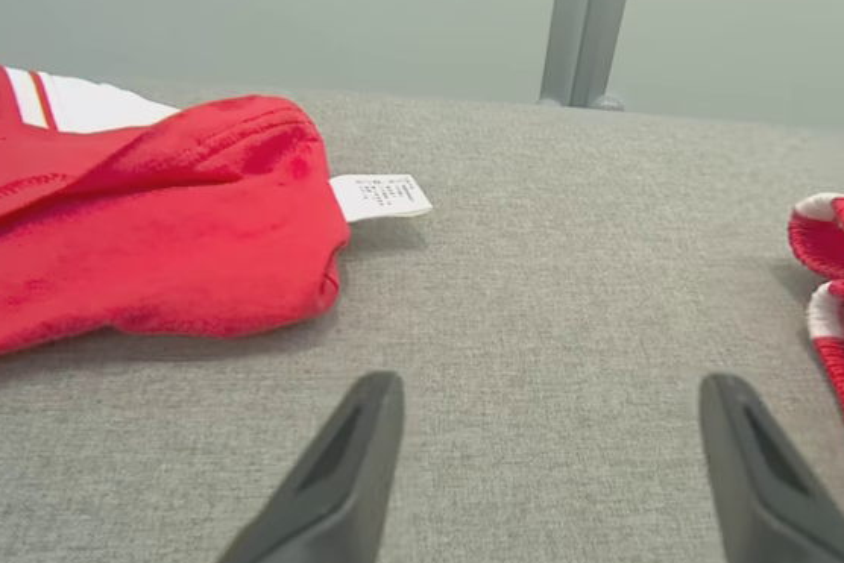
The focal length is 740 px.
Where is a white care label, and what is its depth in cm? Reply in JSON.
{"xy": [377, 195], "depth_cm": 26.4}
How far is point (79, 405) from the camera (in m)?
0.202
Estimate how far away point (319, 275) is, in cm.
22.0
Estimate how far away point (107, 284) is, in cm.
20.8
